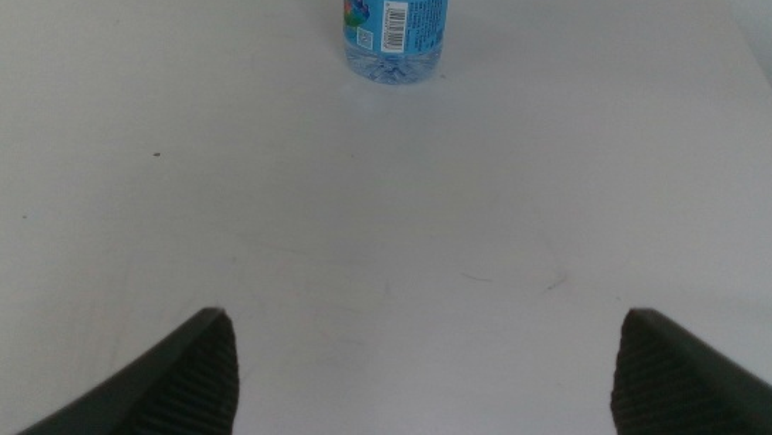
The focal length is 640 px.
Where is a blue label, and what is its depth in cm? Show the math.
Pixel: (391, 23)
Edge pixels: (344, 16), (446, 21)
Span in the image = √((446 - 344)² + (21 - 16)²) = 102 px
Real span ≈ 6.1 cm
Depth = focal length · real span / span in the image = 640 · 6.1 / 102 = 38.3 cm
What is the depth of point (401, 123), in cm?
37.5
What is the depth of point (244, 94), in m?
0.382
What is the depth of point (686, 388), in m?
0.092
